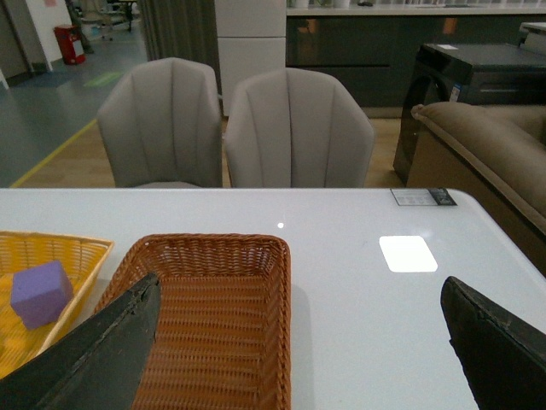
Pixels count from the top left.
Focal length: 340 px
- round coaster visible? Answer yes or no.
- No.
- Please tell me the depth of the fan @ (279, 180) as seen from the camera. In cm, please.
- I can't tell, because I don't see any fan.
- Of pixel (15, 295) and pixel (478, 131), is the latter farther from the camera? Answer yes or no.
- Yes.
